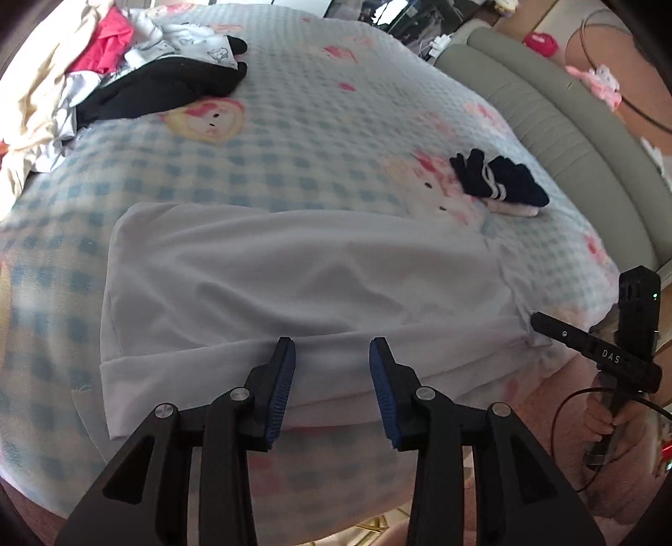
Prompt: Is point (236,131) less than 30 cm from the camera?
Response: yes

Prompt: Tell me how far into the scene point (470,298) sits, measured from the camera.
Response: about 19.2 cm

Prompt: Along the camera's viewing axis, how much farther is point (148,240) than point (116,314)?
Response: about 2.3 cm

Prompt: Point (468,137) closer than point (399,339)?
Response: no

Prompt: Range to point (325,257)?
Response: about 14.6 cm

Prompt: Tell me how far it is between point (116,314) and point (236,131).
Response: about 21.3 cm

